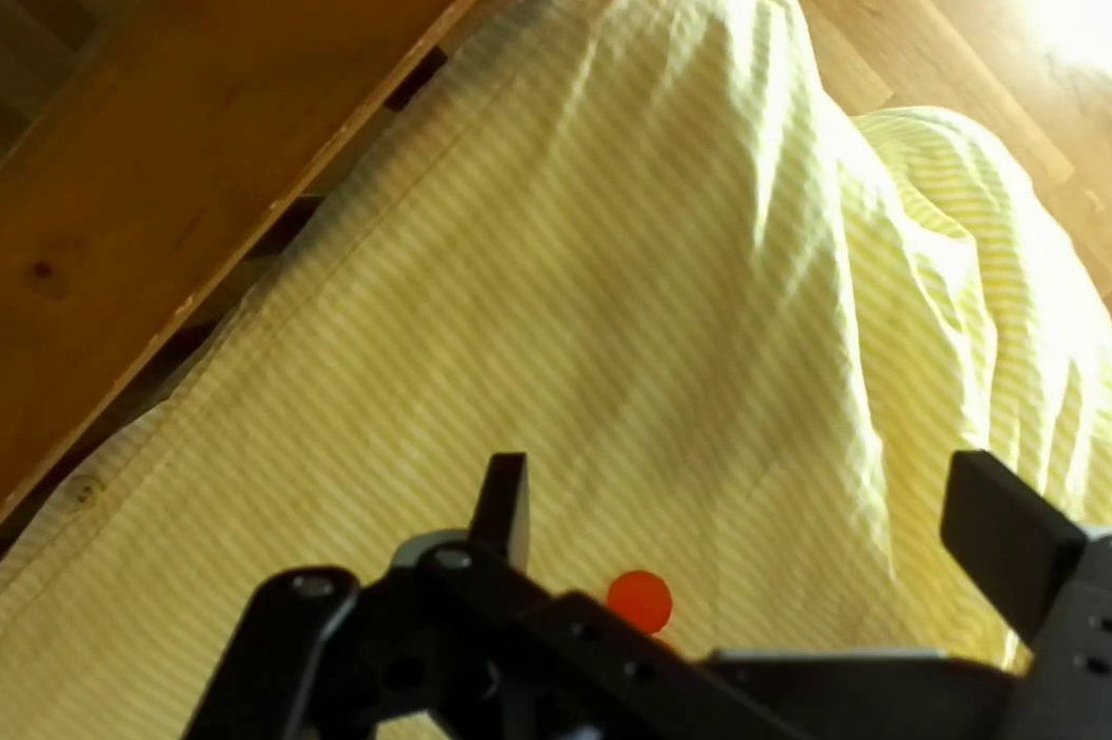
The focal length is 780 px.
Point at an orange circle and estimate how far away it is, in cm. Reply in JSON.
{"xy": [637, 595], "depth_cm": 37.8}
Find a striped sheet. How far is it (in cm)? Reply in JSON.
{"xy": [664, 279], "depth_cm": 32.8}
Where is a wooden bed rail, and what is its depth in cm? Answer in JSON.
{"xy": [231, 86], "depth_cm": 22.6}
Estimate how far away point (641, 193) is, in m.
0.322
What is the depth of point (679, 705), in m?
0.078
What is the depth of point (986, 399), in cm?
34.8
